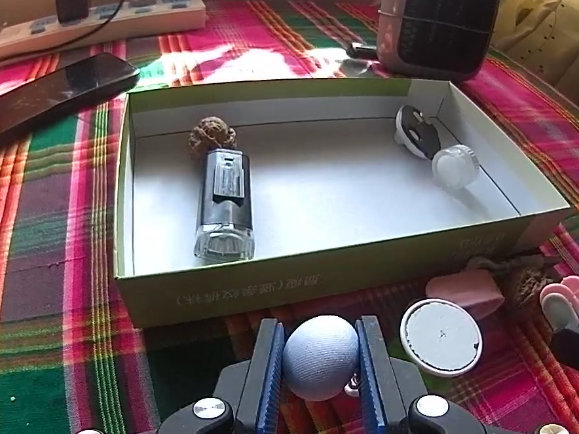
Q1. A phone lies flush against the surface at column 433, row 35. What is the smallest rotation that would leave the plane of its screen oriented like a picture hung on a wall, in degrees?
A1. 4

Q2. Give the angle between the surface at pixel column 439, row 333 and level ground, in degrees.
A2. 1

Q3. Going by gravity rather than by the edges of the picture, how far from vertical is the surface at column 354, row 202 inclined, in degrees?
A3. 89

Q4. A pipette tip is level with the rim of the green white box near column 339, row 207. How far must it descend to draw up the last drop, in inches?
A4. 1.4

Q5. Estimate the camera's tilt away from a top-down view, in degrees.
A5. 45

